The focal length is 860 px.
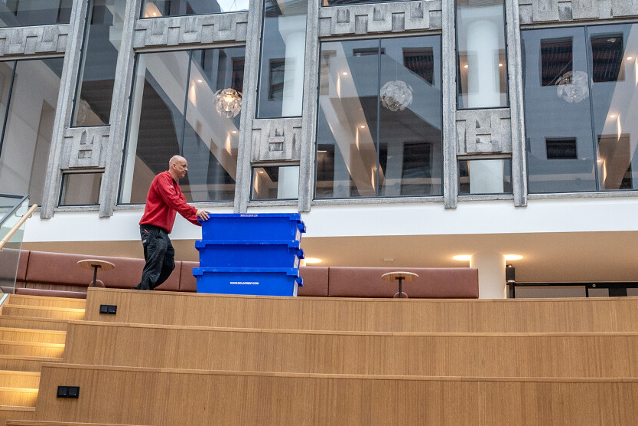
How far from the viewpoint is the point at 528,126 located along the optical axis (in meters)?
11.4

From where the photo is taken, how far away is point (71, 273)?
1022cm

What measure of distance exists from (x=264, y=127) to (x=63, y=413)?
717 centimetres

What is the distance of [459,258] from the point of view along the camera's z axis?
11.7 metres

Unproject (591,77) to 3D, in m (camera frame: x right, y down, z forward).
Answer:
(3.66, -1.81, 11.51)

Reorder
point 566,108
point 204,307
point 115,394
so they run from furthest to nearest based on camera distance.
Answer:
1. point 566,108
2. point 204,307
3. point 115,394

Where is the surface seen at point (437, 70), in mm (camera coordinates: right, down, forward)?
(1648, -1980, 11966)

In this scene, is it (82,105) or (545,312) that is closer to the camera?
(545,312)

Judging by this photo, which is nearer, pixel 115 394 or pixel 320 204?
pixel 115 394

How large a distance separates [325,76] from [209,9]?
7.25 feet

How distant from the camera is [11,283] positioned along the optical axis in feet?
26.6

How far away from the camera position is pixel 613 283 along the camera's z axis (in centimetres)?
1280

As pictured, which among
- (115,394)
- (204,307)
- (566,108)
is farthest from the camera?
(566,108)

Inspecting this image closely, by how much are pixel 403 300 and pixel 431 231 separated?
4855 mm

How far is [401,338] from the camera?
231 inches

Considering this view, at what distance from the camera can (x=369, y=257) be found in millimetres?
11931

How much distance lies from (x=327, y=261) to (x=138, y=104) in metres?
3.62

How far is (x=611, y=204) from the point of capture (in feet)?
35.4

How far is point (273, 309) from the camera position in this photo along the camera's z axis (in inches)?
254

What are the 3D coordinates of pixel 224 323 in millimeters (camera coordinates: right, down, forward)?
(-697, 815, 6411)

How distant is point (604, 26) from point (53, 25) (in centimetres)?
814

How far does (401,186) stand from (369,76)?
175cm

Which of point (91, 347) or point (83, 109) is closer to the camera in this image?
point (91, 347)
